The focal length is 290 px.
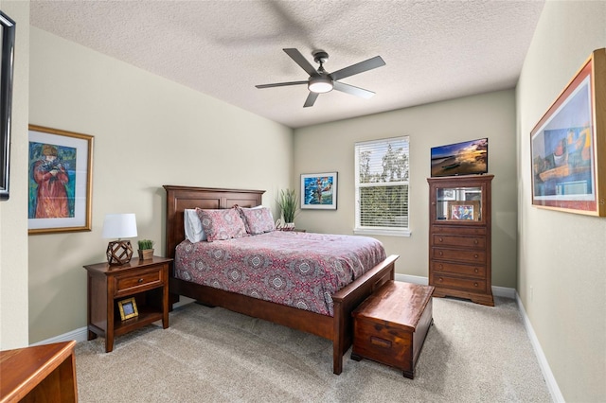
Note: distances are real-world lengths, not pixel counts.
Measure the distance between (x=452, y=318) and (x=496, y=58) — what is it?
113 inches

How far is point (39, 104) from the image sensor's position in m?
2.51

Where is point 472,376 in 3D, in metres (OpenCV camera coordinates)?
(1.26, 1.31, 2.14)

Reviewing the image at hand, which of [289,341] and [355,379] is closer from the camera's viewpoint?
[355,379]

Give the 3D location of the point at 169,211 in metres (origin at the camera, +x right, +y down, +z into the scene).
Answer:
(-1.61, 0.12, 3.48)

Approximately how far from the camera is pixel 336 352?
218 centimetres

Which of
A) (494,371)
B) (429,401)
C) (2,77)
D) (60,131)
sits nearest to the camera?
(2,77)

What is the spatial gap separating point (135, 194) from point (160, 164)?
476 millimetres

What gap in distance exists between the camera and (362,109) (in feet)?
15.3

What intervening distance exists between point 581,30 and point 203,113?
12.5 ft

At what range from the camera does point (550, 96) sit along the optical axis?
2061 mm

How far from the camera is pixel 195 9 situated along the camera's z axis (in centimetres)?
228

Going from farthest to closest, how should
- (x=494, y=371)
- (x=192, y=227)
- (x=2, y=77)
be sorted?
(x=192, y=227) > (x=494, y=371) > (x=2, y=77)

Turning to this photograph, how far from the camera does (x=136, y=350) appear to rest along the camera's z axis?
2.53 meters

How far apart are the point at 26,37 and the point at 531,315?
4190 mm

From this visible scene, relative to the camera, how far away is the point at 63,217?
8.69 feet

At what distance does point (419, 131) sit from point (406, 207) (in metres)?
1.22

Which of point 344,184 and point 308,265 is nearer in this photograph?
point 308,265

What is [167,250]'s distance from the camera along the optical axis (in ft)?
11.5

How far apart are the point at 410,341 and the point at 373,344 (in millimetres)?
305

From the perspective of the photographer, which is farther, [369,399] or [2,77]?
[369,399]

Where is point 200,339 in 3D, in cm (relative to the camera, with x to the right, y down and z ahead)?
(-98, 132, 274)

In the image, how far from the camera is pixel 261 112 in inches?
190
